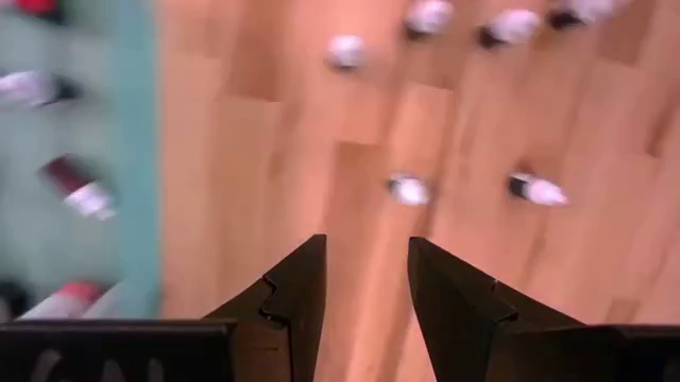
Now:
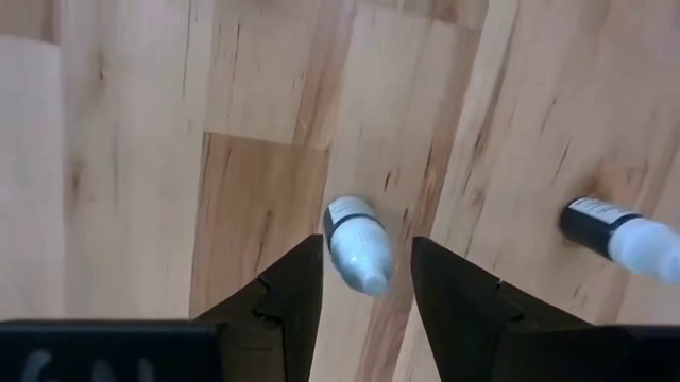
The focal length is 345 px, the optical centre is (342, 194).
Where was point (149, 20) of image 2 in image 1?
[316, 92]
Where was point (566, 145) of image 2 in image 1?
[507, 146]
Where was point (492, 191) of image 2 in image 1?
[470, 169]
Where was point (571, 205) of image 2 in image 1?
[512, 174]
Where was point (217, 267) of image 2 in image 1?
[336, 207]
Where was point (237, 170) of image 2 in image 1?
[349, 158]
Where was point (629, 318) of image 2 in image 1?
[550, 240]
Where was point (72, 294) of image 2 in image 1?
[267, 220]
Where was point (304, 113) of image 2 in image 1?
[381, 131]
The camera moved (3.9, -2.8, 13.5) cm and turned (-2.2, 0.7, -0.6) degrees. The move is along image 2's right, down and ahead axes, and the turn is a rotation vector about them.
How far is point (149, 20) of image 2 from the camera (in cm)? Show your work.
Match in image 1: (316, 92)
Lens distortion: small
Without the rotation = (316, 92) rotated by (2.2, -0.7, 0.6) degrees = (313, 77)
Disparity in x = 313 - 149 = 164 px
Pixels from centre = 313 - 342 = -29 px
Depth = (focal length * move right - pixels from centre * move ahead) / disparity = (345 * 3.9 - (-29) * 13.5) / 164 = (1345.5 - (-391.5)) / 164 = 1737 / 164 = 10.6 cm
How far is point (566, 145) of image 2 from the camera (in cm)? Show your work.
Match in image 1: (507, 146)
Lens distortion: small
Without the rotation = (507, 146) rotated by (2.2, -0.7, 0.6) degrees = (503, 134)
Disparity in x = 503 - 566 = -63 px
Pixels from centre = 503 - 342 = 161 px
Depth = (focal length * move right - pixels from centre * move ahead) / disparity = (345 * 3.9 - 161 * 13.5) / (-63) = (1345.5 - 2173.5) / (-63) = -828 / (-63) = 13.1 cm
